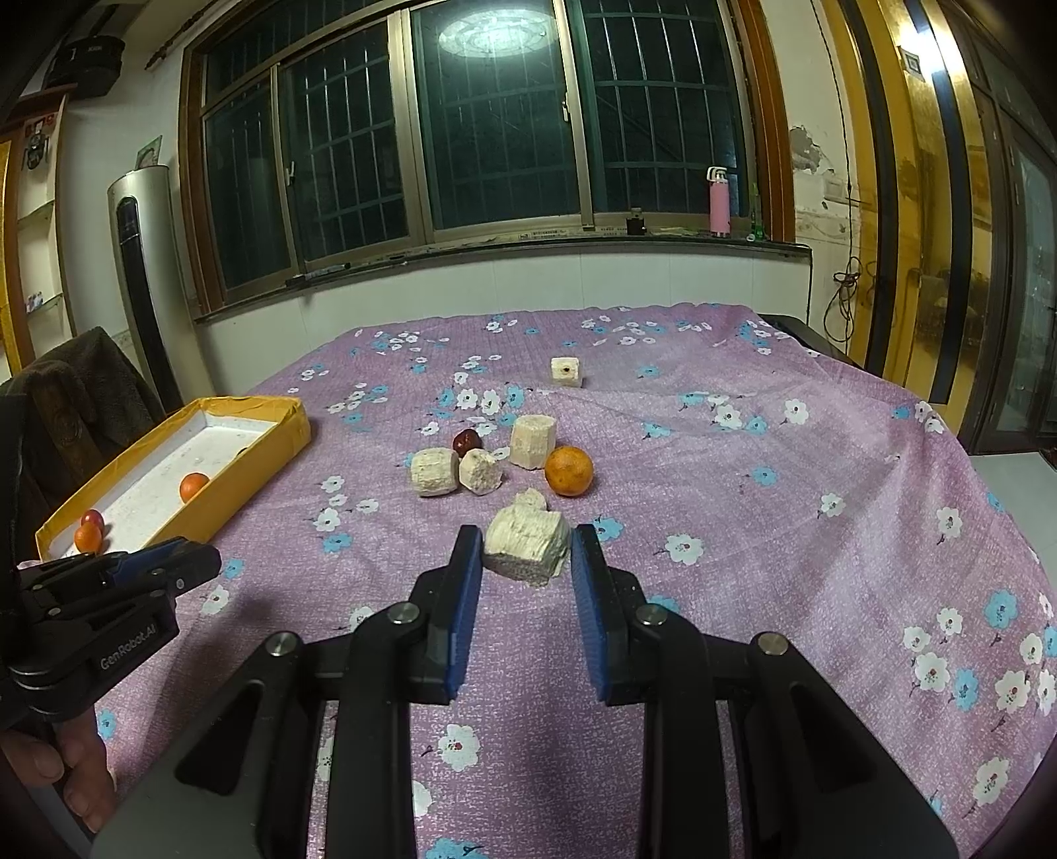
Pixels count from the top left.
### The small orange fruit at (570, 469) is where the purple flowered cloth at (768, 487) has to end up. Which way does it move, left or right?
left

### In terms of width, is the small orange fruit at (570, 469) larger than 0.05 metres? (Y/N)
N

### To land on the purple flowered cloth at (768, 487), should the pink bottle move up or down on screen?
down

